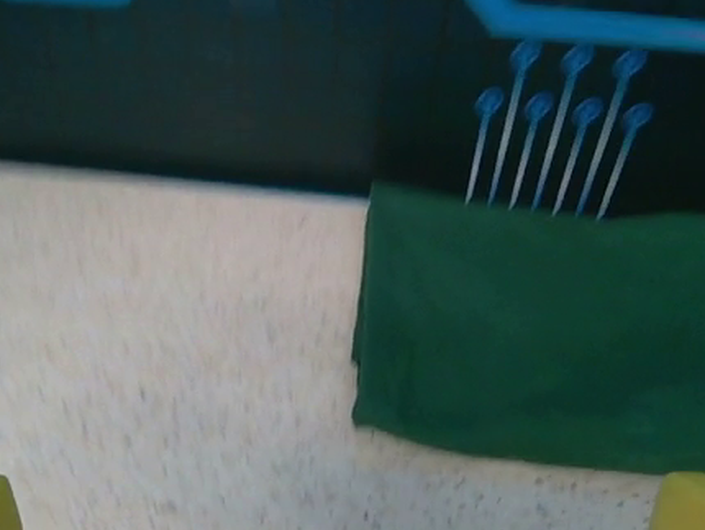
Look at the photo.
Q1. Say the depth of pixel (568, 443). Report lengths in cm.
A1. 33.6 centimeters

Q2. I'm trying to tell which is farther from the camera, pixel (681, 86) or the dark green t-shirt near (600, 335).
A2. Pixel (681, 86)

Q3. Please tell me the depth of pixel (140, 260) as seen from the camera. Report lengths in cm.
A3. 45.1 centimeters

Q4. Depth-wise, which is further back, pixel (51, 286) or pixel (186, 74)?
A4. Pixel (186, 74)

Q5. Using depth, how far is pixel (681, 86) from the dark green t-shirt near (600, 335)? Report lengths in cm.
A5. 20.4 centimeters

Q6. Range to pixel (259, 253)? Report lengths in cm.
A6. 46.7 centimeters

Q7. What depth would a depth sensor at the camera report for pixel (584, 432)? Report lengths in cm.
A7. 33.9 centimeters

